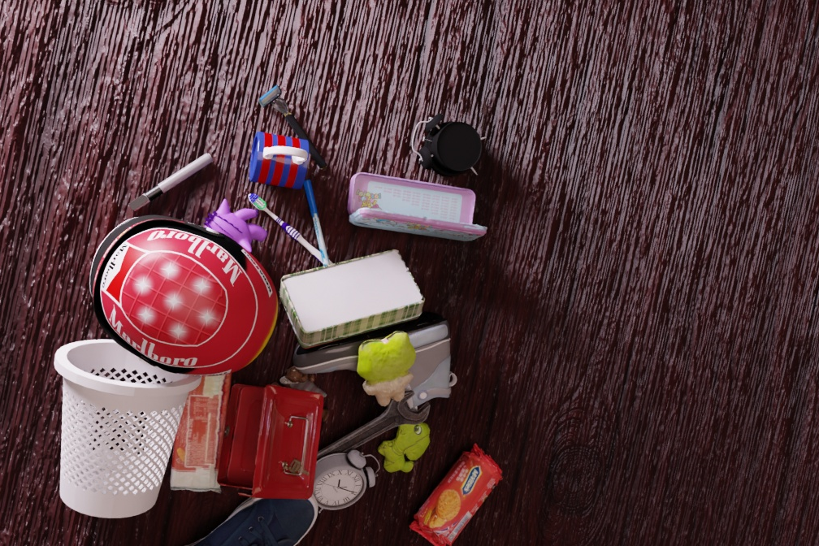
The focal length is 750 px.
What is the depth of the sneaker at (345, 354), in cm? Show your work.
Opposite edges: (292, 364), (448, 322)
Physical span across the line of sight: about 25.6 cm
Span in the image = sqrt((448 - 292)^2 + (364 - 322)^2) = 162 px
Depth = focal length * physical span / span in the image = 750 * 25.6 / 162 = 118.5 cm
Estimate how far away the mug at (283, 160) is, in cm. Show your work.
Opposite edges: (250, 154), (308, 164)
Physical span across the line of sight: about 8.7 cm
Span in the image = sqrt((308 - 250)^2 + (164 - 154)^2) = 59 px
Depth = focal length * physical span / span in the image = 750 * 8.7 / 59 = 110.6 cm
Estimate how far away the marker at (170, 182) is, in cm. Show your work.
Opposite edges: (129, 209), (211, 155)
Physical span across the line of sight: about 14.6 cm
Span in the image = sqrt((211 - 129)^2 + (209 - 155)^2) = 98 px
Depth = focal length * physical span / span in the image = 750 * 14.6 / 98 = 111.7 cm
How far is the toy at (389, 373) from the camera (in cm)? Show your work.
Opposite edges: (386, 336), (386, 406)
Physical span across the line of sight: about 10.4 cm
Span in the image = 406 - 336 = 70 px
Depth = focal length * physical span / span in the image = 750 * 10.4 / 70 = 111.4 cm
